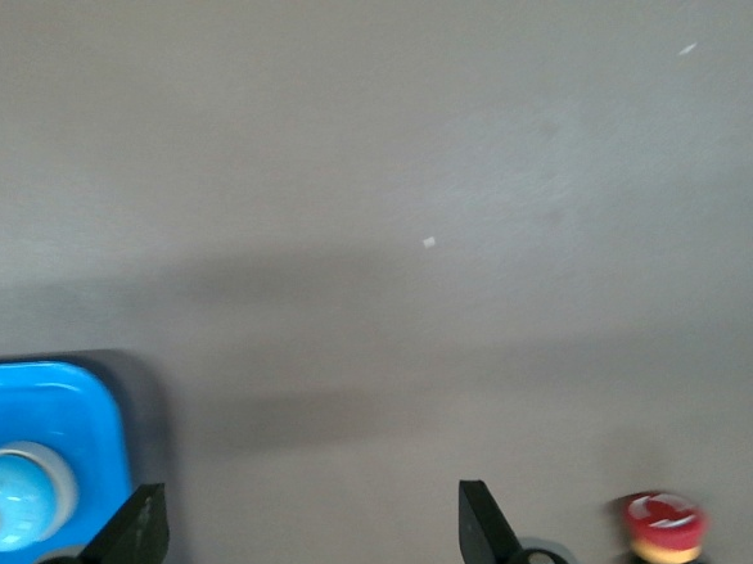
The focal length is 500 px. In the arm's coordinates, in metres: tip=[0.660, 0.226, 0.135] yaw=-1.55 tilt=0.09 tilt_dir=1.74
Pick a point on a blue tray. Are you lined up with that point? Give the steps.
Blue tray: at (54, 405)
Going straight down, the gripper lands at: (345, 380)
Gap right in the picture ≈ -0.185 m
Gap up in the picture ≈ -0.018 m
Picture right, in the arm's axes = (cos(yaw), sin(yaw)) = (cos(-1.55), sin(-1.55)) = (0.021, -1.000)
Picture up, in the arm's axes = (-sin(yaw), cos(yaw)) = (1.000, 0.021)
Move = gap right × picture right + gap up × picture up = -0.185 × (0.021, -1.000) + (-0.018) × (1.000, 0.021) = (-0.022, 0.185) m
Goal = tip + move = (0.660, 0.226) + (-0.022, 0.185) = (0.638, 0.411) m
Length of the move = √((-0.022)² + 0.185²) = 0.186 m
Lined up (within 0.02 m)? 0.186 ≥ 0.02, so no
